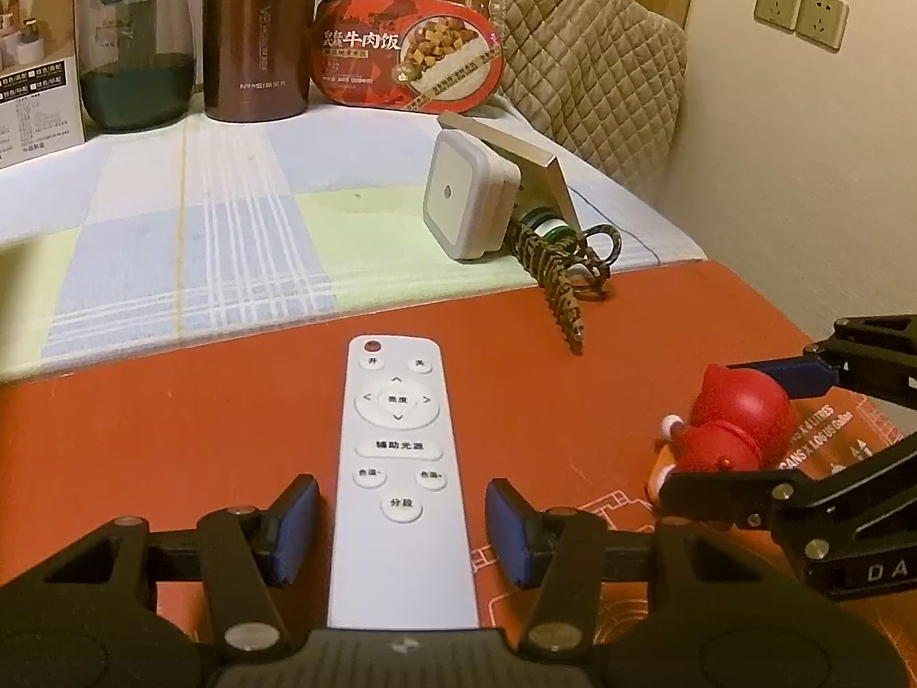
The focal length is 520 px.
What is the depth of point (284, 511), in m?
0.117
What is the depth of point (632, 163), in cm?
75.0
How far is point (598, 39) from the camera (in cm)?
59.9
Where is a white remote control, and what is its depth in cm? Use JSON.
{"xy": [401, 571], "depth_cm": 13.4}
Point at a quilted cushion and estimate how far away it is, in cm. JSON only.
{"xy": [593, 67], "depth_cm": 62.4}
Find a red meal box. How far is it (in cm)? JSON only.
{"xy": [427, 55], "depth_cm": 47.7}
